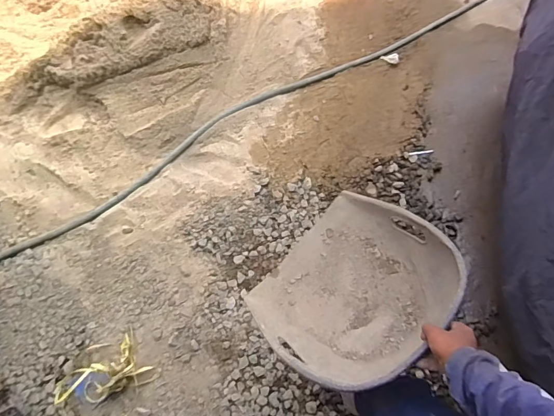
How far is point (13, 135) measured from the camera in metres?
1.518

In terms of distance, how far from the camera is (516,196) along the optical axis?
117.5 cm

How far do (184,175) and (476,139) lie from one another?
1177 millimetres

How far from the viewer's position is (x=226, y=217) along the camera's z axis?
4.959 ft

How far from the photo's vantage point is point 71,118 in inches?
59.67

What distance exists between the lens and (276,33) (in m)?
1.806

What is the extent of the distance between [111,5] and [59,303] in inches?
42.22

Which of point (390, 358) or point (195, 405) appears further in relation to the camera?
point (195, 405)

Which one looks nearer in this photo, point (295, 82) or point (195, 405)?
point (195, 405)

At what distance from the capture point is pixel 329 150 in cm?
166.7

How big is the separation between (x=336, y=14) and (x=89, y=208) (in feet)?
4.746

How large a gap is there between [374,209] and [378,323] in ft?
0.825

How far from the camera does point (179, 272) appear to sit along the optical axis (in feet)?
4.726

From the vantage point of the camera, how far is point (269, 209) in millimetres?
1544

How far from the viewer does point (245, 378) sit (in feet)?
4.361

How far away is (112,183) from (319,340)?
39.46 inches

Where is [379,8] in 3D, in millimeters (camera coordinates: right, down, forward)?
(512, -994, 2050)

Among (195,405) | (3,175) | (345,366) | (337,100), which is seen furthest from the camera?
(337,100)

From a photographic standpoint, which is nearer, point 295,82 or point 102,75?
point 102,75

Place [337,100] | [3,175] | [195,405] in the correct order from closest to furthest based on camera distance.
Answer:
[195,405] < [3,175] < [337,100]

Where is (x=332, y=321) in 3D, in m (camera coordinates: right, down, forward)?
(0.120, 0.244, 0.888)

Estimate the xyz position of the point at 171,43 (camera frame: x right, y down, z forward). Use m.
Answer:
(-0.395, -0.613, 1.537)

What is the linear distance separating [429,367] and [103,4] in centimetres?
155.0
